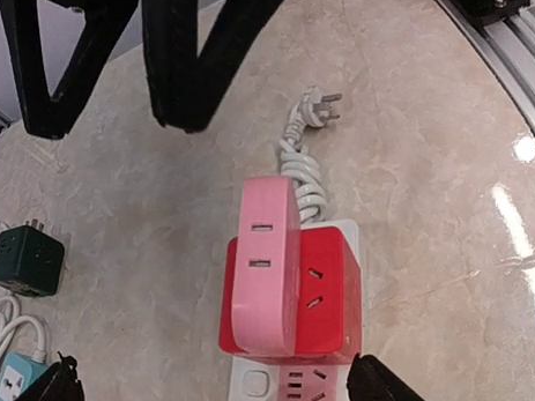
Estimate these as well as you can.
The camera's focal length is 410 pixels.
Say left or right: where is the gripper relative to the red cube located at (328, 296) in the picture?
Answer:
left
When the white power strip located at (290, 380) is moved to the red cube located at (328, 296), is the motion up or down in the image?
Answer:
up
Which horizontal side of the robot's hand does the white power strip located at (290, 380) occupy in the photo?
Answer:
right
